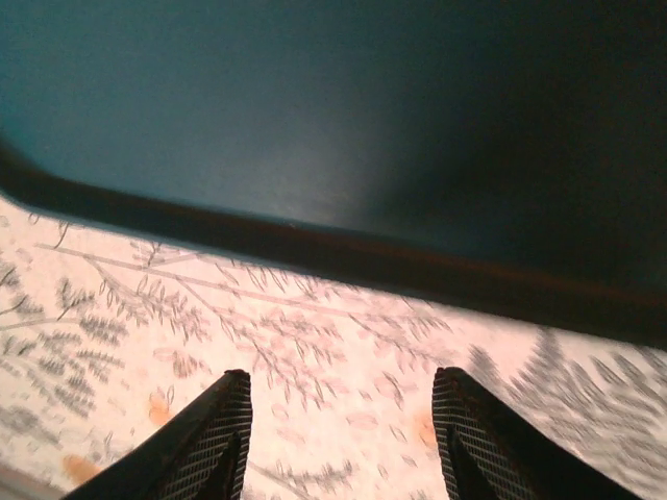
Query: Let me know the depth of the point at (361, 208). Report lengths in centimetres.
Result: 10
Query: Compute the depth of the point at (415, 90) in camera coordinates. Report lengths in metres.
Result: 0.09
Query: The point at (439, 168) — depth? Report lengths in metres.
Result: 0.09
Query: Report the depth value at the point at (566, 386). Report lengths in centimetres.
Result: 11
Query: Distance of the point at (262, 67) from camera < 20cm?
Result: Yes.
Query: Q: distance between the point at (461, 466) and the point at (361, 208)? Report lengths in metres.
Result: 0.06
